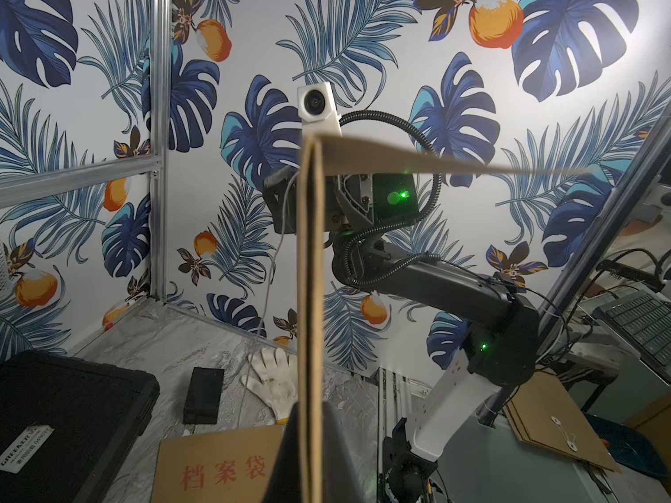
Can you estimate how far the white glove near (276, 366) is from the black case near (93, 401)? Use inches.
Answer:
15.6 inches
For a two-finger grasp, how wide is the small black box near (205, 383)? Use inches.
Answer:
2.7 inches
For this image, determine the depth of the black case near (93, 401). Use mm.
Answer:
536 millimetres
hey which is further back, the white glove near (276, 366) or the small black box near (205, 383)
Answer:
the white glove
